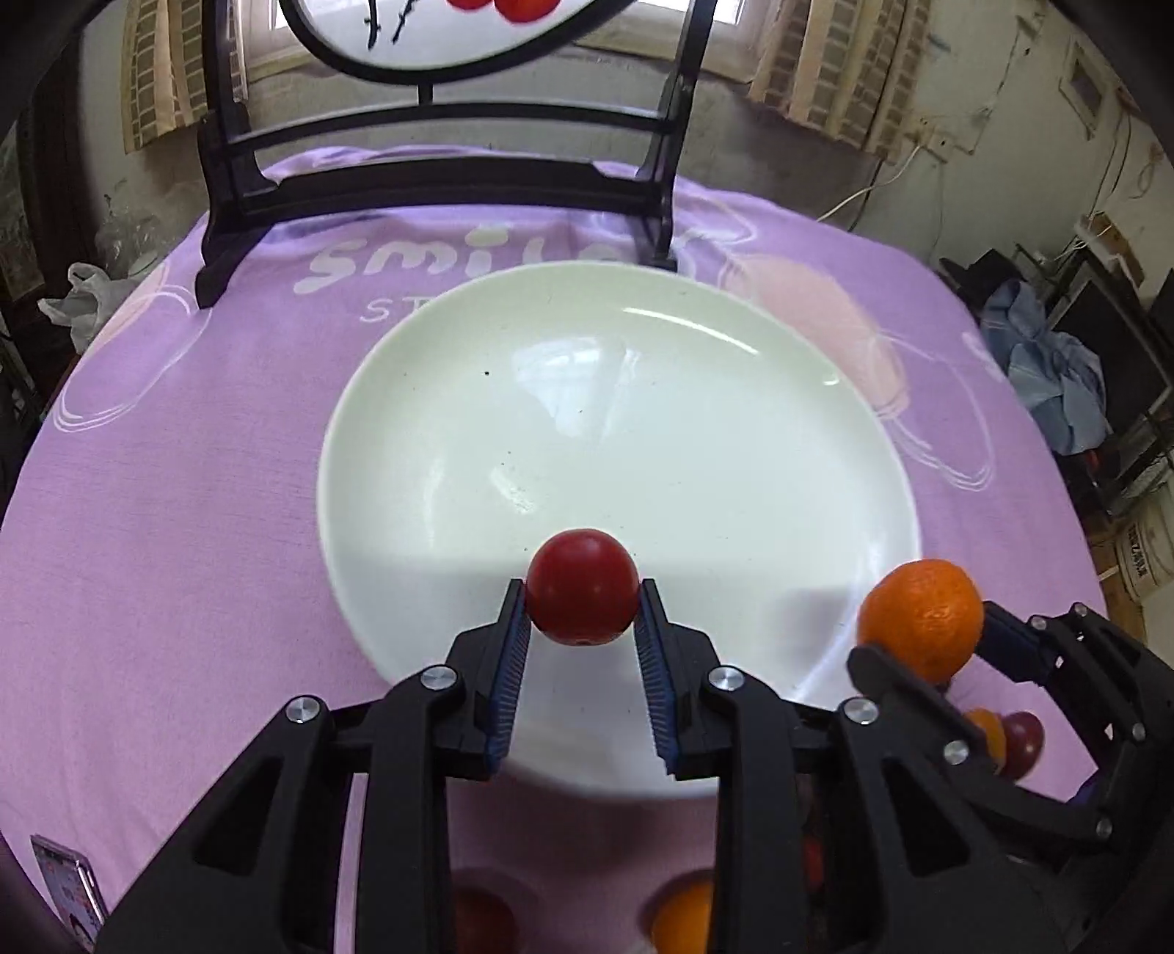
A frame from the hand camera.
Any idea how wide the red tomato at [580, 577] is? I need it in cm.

roughly 2.9 cm

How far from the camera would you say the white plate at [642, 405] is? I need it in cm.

It's 21.7 cm away.

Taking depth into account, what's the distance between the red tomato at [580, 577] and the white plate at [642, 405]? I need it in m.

Best guess: 0.126 m.

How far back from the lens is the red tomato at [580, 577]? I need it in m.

The camera is 0.112 m from the red tomato at [580, 577].

